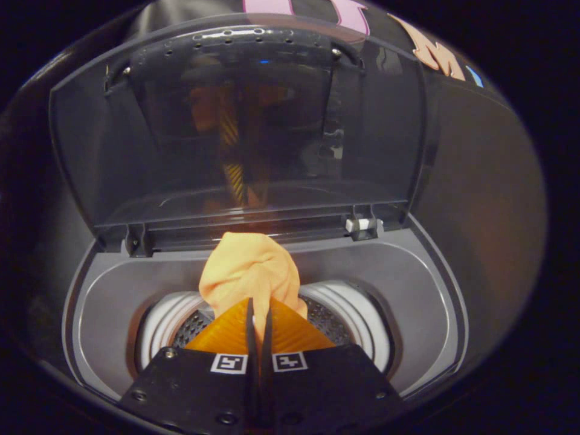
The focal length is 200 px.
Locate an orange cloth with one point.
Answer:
(249, 272)

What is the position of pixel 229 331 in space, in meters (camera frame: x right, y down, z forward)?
(-0.031, 0.070, 0.086)

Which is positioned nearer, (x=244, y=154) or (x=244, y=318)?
(x=244, y=318)

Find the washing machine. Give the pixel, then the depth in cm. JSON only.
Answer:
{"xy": [415, 284], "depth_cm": 15.1}

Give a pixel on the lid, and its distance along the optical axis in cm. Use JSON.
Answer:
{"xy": [246, 127], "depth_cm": 12.1}

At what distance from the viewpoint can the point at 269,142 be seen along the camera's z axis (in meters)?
0.132

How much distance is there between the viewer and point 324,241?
7.12 inches

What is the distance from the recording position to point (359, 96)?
0.379 feet

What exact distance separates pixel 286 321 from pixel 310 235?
4.01 inches

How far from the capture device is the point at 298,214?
17.7 cm

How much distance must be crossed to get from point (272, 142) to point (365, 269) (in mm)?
162

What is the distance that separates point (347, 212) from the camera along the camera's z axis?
0.178 metres

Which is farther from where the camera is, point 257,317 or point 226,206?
point 226,206

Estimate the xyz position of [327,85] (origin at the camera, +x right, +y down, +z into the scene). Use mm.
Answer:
(30, -105, 106)

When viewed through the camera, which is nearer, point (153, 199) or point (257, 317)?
point (257, 317)

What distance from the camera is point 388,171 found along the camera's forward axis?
0.527ft

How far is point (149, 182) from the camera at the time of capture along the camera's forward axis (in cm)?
12.6

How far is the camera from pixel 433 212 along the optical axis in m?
0.194

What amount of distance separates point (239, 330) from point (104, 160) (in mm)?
176

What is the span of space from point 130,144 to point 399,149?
21.9 centimetres
